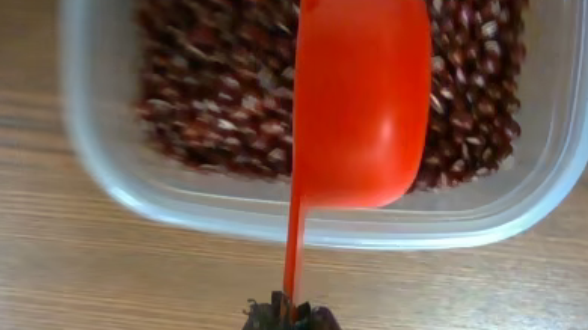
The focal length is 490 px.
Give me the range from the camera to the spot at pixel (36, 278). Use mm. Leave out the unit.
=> 243
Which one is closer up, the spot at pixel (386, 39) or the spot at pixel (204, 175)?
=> spot at pixel (386, 39)
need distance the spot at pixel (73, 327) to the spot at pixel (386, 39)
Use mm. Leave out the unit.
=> 221
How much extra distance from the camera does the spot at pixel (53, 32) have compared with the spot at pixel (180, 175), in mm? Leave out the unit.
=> 53
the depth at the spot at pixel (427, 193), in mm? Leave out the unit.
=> 172
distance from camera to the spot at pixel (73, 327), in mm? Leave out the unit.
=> 244
